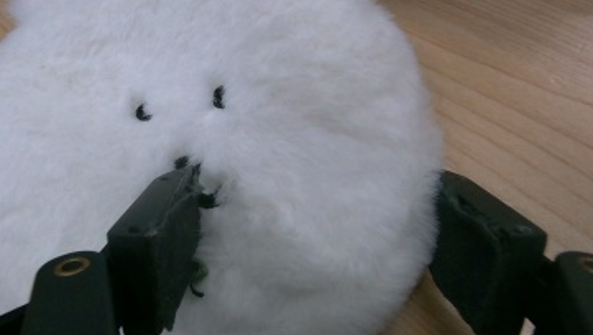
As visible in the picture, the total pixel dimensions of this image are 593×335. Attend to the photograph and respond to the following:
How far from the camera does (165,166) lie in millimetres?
84

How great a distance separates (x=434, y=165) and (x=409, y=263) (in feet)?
0.082

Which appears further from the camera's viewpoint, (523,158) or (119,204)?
(523,158)

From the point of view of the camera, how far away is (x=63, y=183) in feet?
0.277

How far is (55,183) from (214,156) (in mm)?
40

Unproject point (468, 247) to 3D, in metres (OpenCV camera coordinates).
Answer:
(0.035, 0.016, 0.074)

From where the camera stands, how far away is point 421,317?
0.099 metres

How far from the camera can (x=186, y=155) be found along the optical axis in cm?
8.5

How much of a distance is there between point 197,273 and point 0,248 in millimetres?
50

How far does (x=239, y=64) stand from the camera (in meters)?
0.087

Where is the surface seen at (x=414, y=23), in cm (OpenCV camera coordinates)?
(4.4, -5.4, 13.6)

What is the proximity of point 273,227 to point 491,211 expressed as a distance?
4.5 centimetres

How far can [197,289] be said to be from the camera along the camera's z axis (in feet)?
0.262

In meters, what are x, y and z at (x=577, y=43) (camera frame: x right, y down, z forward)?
(0.096, -0.042, 0.127)

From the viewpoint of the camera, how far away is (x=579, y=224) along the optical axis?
4.12 inches

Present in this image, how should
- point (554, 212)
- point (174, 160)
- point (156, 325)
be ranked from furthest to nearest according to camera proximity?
point (554, 212) → point (174, 160) → point (156, 325)

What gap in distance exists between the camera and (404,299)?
89mm

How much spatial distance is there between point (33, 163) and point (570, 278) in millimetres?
115

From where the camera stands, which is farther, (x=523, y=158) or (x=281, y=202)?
(x=523, y=158)

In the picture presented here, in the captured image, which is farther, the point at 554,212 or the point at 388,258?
the point at 554,212

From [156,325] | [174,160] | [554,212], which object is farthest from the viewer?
[554,212]

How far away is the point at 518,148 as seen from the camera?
0.115 metres
